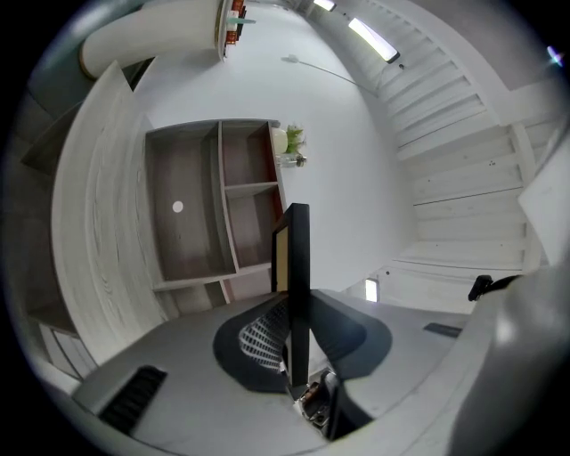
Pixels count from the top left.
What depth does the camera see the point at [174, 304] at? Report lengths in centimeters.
43.2 centimeters
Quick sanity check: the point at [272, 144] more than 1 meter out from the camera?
No
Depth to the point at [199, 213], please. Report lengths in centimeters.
50.9 centimeters
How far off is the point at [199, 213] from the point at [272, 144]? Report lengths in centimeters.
42.3 centimeters
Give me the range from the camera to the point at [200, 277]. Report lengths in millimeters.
417 millimeters
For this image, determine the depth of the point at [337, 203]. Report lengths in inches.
30.1 inches
